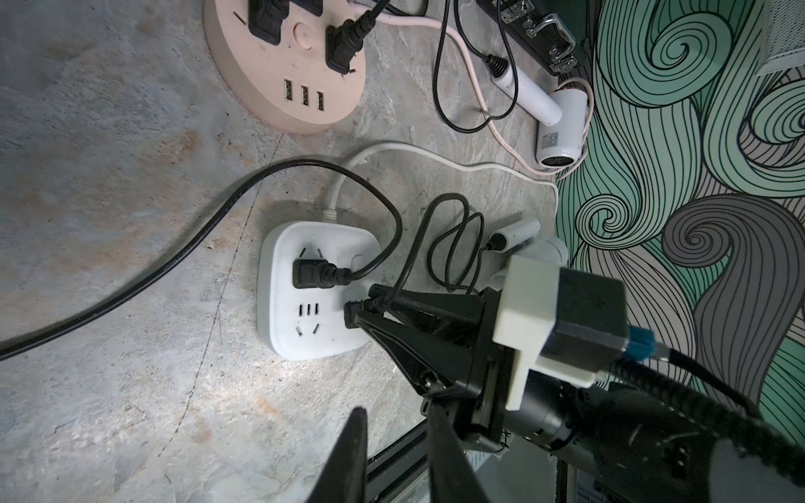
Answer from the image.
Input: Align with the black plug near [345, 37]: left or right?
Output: left
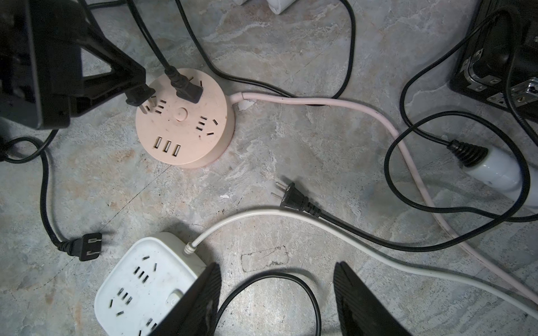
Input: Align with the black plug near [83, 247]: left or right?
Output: left
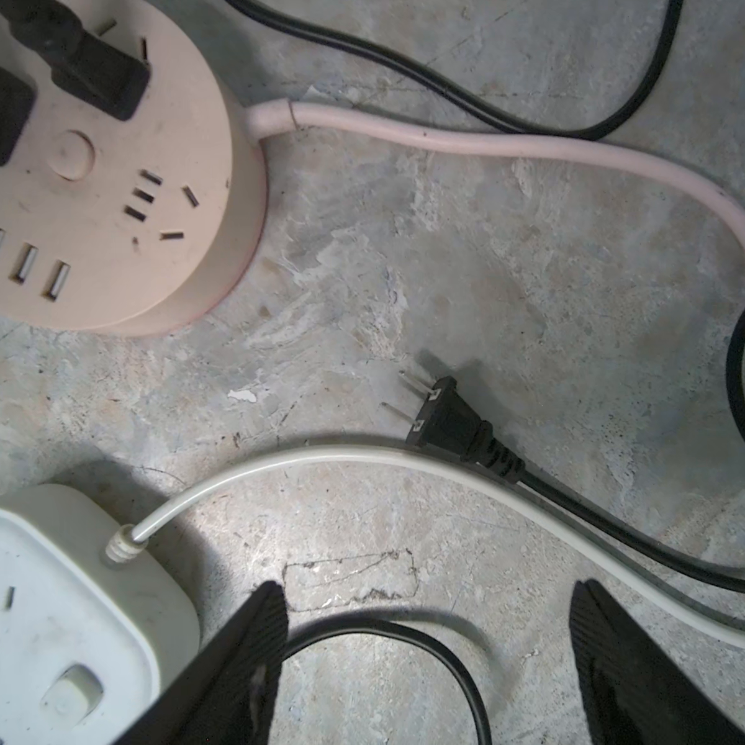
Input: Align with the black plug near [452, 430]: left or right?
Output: right
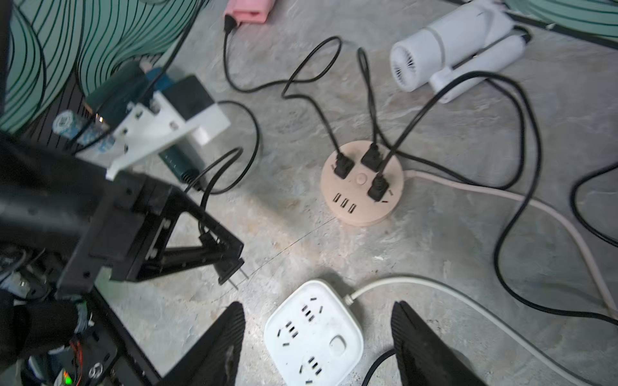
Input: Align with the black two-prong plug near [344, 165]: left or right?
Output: right
